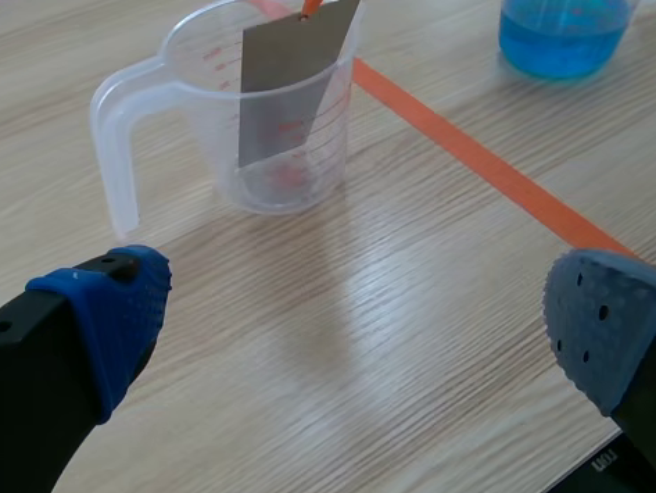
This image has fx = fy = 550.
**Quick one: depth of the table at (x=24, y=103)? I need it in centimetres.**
Maybe 39.3 cm.

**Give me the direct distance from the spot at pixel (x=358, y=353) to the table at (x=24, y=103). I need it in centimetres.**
Around 31.8 cm, point to point.

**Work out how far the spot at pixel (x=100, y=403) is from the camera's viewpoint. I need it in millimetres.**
Its depth is about 99 mm.

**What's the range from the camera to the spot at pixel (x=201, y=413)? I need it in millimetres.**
I'd estimate 227 mm.

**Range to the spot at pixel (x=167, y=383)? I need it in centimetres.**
Around 23.6 cm.

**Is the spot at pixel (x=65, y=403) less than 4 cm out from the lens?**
Nope

